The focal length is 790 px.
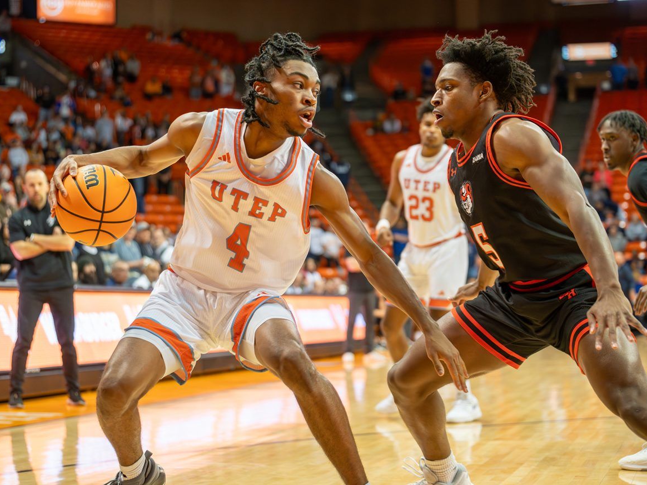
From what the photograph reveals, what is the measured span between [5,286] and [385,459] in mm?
4551

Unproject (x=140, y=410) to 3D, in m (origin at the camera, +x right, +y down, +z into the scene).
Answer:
(-1.64, 1.51, 7.08)

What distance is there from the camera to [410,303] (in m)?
3.53

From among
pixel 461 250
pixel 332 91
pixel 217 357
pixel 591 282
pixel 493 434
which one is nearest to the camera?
pixel 591 282

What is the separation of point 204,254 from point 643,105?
20.9m

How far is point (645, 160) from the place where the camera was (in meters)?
4.89

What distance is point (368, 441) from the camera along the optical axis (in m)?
5.53

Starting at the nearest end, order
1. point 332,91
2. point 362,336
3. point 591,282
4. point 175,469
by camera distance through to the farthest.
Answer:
point 591,282, point 175,469, point 362,336, point 332,91

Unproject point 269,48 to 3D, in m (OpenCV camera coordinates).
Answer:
(-0.27, -0.97, 3.93)

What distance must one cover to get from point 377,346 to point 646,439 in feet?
36.6

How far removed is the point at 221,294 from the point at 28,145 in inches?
570

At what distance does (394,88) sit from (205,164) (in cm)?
2273

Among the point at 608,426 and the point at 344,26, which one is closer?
the point at 608,426

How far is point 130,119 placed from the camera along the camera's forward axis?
1935cm

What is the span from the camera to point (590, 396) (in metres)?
7.50

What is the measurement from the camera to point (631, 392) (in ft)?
10.0

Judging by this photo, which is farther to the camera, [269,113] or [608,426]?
[608,426]

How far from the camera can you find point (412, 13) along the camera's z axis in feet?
94.4

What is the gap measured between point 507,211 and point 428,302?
338cm

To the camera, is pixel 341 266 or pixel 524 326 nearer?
pixel 524 326

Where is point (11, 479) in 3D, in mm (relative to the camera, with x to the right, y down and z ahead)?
(-1767, 1341, 4464)

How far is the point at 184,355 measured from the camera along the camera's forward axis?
11.8 feet

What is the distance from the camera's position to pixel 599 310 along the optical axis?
9.23ft
